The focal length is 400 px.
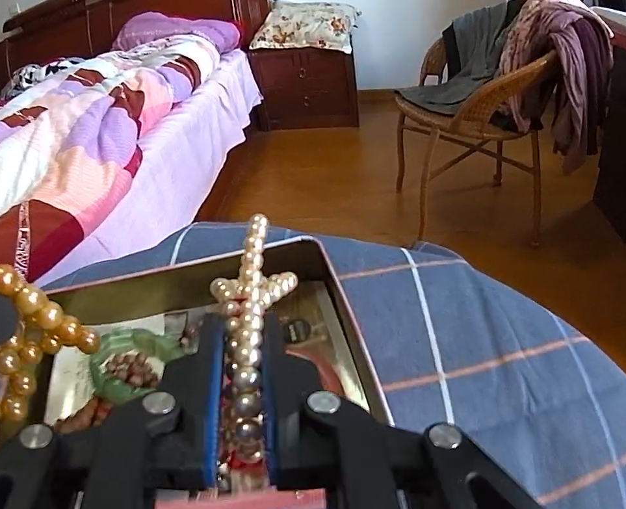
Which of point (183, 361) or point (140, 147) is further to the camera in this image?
point (140, 147)

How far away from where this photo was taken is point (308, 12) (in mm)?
1765

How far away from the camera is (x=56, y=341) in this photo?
0.138 metres

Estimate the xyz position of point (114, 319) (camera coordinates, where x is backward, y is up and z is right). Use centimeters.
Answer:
(-25.5, -4.8, -13.8)

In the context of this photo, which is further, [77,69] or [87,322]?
[77,69]

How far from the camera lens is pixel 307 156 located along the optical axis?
1818 mm

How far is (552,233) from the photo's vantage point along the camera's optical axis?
48.11 inches

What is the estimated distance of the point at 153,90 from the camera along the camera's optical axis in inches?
40.47

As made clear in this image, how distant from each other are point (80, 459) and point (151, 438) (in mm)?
15

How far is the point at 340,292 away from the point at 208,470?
14.9cm

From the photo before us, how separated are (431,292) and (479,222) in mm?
1166

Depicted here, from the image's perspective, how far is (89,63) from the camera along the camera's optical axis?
1.438 meters

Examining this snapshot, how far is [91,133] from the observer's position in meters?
0.727

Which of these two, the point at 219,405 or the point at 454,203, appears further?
the point at 454,203

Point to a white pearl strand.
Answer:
(252, 296)

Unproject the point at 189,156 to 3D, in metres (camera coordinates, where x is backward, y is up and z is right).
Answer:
(-1.152, 0.301, -0.373)

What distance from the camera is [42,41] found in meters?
1.879

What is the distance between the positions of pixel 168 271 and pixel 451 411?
0.189 meters
